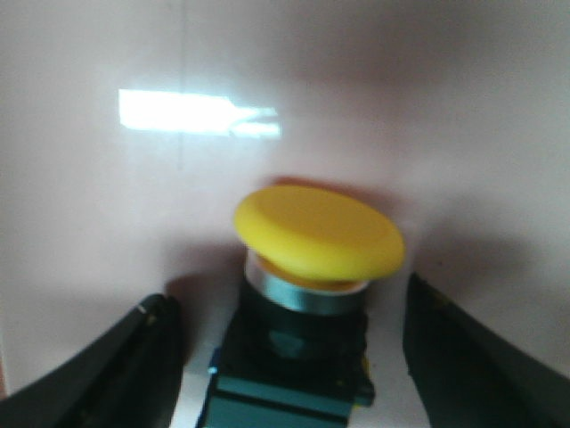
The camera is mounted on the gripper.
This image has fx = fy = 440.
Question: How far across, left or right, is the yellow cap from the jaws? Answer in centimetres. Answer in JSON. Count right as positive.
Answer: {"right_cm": 0.4}

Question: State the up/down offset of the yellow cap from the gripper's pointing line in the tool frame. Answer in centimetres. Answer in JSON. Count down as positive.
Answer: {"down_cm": -3.5}

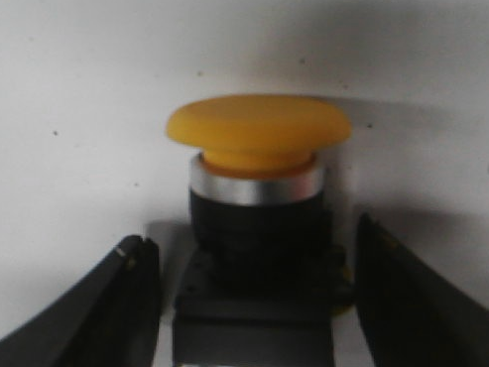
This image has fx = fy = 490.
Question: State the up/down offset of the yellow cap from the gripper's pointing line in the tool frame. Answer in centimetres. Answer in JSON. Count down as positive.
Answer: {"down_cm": -3.9}

